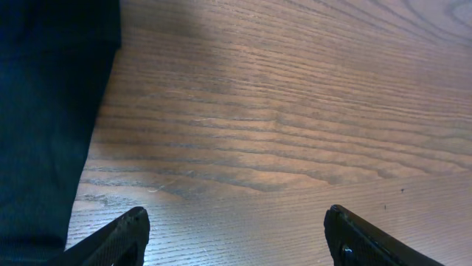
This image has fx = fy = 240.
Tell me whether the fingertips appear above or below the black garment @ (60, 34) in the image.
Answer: below
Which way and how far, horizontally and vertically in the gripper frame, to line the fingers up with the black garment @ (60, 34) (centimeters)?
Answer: left: 12.7 and up: 6.1
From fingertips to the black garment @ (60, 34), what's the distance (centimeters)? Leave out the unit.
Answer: 18.0
